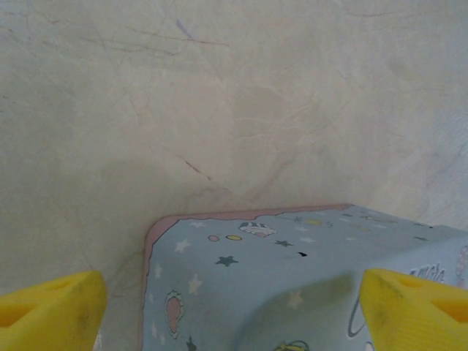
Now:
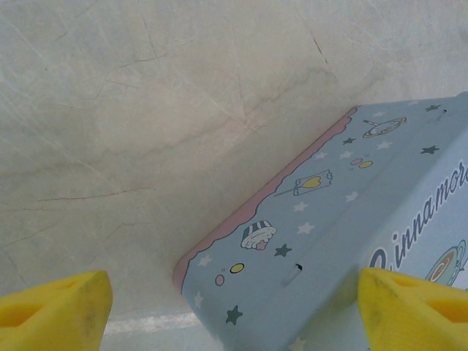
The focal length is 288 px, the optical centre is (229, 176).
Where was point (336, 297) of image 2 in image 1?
moved
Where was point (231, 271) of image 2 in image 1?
moved
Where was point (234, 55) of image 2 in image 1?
[69, 232]
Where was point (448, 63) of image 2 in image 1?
[377, 106]
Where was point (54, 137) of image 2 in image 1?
out of view
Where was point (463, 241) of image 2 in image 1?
out of view
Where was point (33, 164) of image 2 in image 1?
out of view
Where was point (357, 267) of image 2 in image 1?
moved
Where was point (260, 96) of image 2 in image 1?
[121, 258]
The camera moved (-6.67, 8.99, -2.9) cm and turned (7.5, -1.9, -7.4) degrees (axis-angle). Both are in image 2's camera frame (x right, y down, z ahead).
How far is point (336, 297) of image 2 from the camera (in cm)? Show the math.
In image 1: it moved, so can't triangulate
Estimated depth ≈ 8.7 cm
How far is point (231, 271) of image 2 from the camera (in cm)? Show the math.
In image 1: it moved, so can't triangulate
Estimated depth ≈ 11.2 cm
